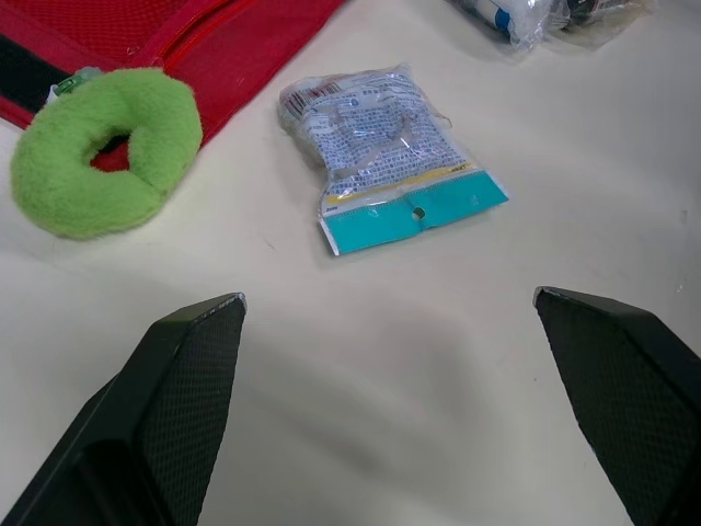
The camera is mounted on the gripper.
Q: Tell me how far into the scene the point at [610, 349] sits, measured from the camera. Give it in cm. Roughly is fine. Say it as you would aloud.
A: seven centimetres
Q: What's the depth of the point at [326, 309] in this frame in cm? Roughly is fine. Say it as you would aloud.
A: sixteen centimetres
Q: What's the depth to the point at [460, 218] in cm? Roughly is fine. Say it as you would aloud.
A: eighteen centimetres
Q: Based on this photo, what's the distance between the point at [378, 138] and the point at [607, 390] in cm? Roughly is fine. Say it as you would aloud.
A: fourteen centimetres
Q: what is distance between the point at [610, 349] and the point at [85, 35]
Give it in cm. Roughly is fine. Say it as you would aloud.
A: twenty-four centimetres
